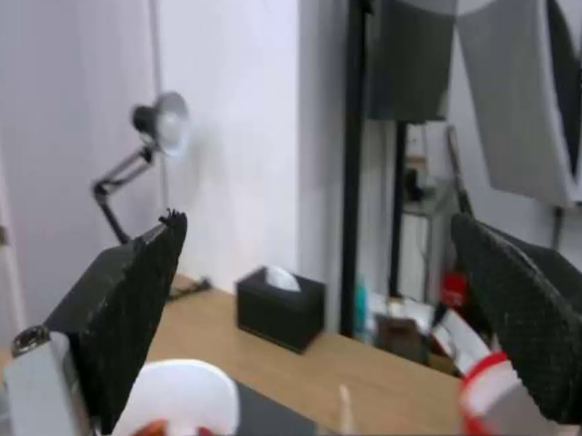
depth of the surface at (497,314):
0.10 meters
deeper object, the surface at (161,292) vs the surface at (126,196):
the surface at (126,196)
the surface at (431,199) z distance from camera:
1.93 meters
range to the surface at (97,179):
1.28 meters
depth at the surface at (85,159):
1.26 meters
